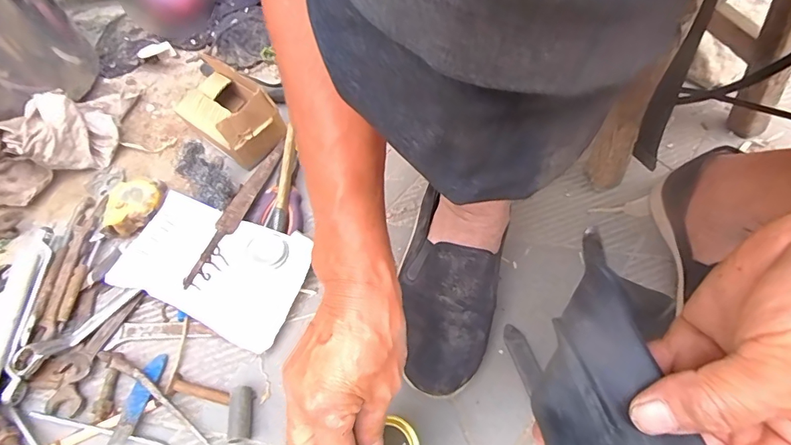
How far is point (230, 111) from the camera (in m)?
0.539
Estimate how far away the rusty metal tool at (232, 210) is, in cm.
51.8
